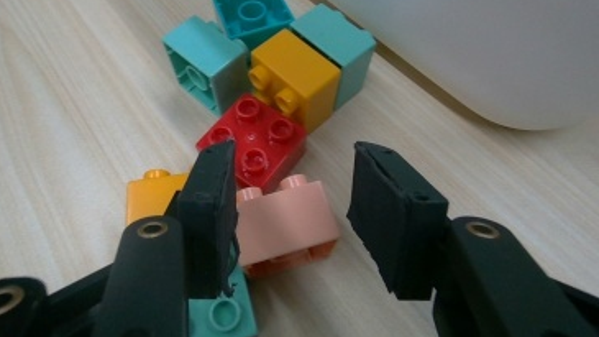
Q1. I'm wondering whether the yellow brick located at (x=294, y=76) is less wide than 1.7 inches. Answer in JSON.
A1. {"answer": true}

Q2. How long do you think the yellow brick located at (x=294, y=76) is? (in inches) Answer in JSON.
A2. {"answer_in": 1.6}

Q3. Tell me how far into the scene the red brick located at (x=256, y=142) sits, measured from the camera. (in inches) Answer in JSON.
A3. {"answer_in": 5.3}

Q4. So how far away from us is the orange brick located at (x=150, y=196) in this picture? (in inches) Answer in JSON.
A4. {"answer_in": 4.4}

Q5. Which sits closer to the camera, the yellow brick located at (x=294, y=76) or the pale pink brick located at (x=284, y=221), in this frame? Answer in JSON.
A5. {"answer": "pale pink brick"}

